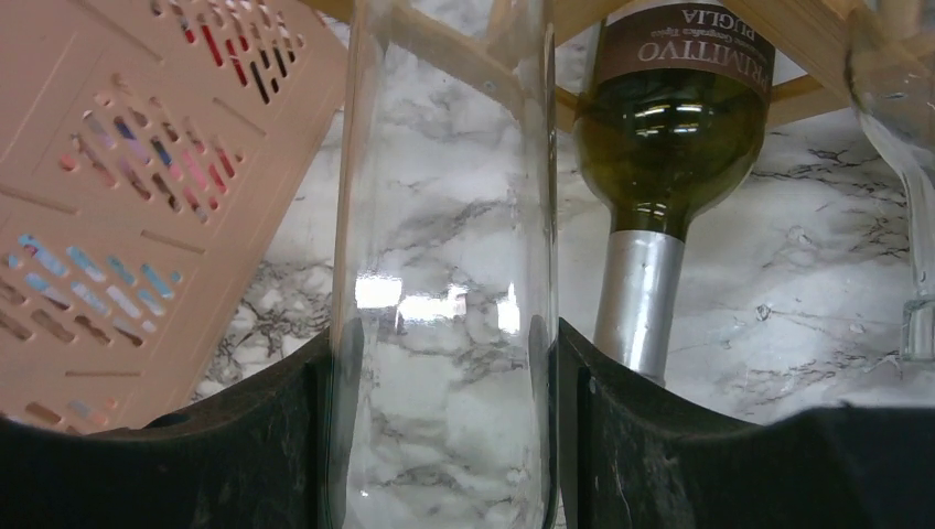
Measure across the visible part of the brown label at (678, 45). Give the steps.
Real size ≈ 6.2 cm
Endpoints: (604, 38), (774, 56)
Size in pixels = √((774 − 604)² + (56 − 38)²) = 171 px
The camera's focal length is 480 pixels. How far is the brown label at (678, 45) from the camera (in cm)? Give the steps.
Depth = focal length × real size ÷ size in pixels = 480 × 6.2 ÷ 171 = 17.4 cm
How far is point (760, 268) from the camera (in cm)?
25.0
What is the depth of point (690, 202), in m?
0.175
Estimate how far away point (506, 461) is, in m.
0.099
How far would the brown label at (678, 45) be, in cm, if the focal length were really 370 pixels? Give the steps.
Depth = focal length × real size ÷ size in pixels = 370 × 6.2 ÷ 171 = 13.4 cm
